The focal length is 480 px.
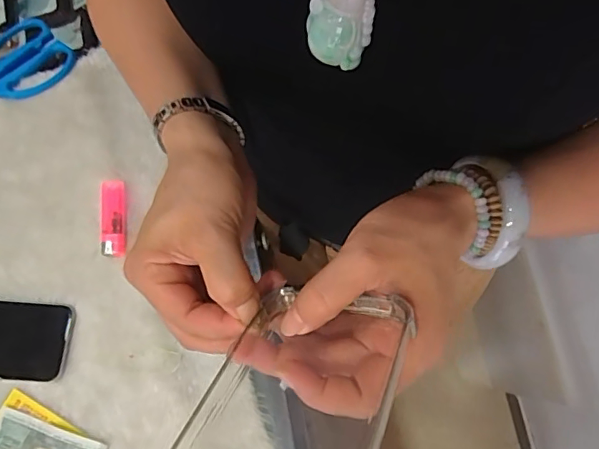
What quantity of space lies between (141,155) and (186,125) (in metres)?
0.292

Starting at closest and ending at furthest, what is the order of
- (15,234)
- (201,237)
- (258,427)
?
(201,237)
(258,427)
(15,234)

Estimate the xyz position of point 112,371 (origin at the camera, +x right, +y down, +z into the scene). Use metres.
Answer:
(-0.184, 0.146, 0.484)

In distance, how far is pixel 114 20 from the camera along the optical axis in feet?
1.158

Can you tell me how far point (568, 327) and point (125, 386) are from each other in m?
0.780

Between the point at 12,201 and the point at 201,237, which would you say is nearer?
the point at 201,237

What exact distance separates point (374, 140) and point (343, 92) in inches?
1.83

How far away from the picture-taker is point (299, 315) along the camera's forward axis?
0.236 metres

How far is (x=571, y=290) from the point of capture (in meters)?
0.818

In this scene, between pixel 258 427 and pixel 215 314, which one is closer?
pixel 215 314

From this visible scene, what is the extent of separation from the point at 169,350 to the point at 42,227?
0.191 meters

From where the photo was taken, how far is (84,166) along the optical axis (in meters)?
0.543

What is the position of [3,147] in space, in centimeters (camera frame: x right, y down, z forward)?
(-32.4, -8.4, 55.2)

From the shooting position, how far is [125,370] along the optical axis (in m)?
0.486

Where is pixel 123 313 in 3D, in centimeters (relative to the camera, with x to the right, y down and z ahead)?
(-17.8, 9.1, 49.9)

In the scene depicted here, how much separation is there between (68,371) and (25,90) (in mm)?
319

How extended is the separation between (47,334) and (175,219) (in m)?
0.320

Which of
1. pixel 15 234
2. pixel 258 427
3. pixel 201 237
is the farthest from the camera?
pixel 15 234

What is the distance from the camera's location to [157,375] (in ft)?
1.593

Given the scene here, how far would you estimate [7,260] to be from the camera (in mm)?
521

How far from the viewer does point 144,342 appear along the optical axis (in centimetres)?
49.3

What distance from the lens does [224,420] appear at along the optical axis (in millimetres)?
469

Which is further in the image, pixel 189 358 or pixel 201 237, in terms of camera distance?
pixel 189 358
